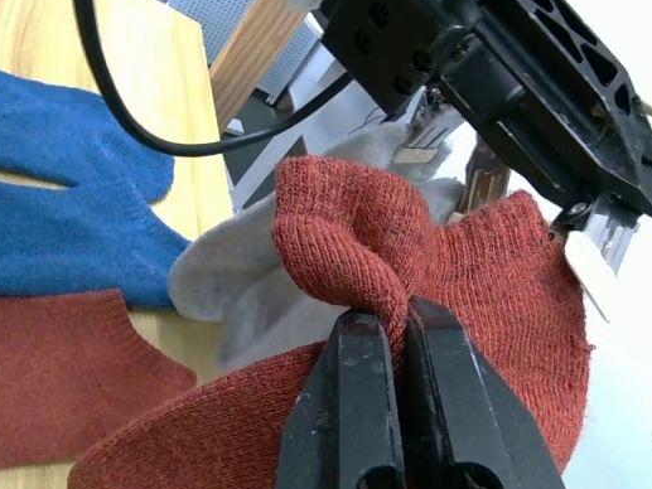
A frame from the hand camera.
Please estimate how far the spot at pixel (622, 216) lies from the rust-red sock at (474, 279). They're about 4.6cm apart.
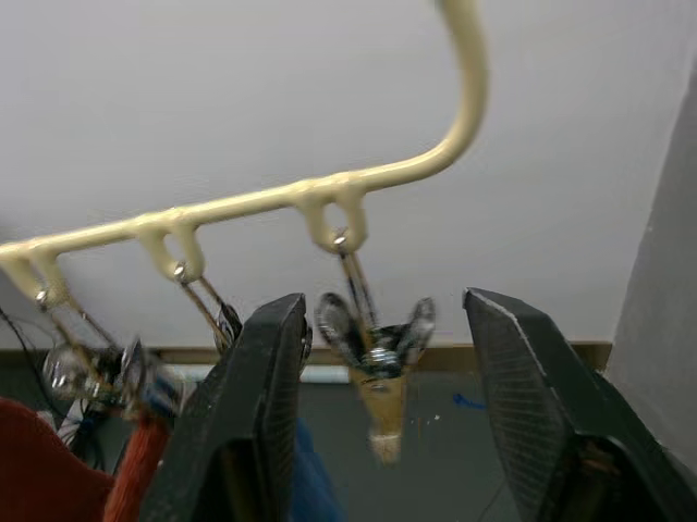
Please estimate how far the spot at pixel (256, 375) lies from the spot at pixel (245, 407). They're about 0.6cm apart.
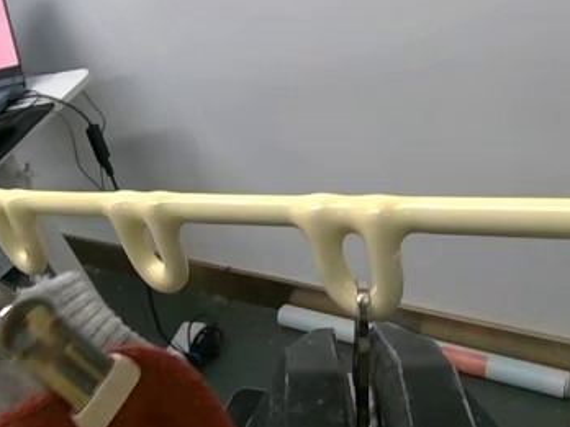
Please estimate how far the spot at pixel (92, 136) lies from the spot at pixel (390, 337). They're about 102.2cm apart.
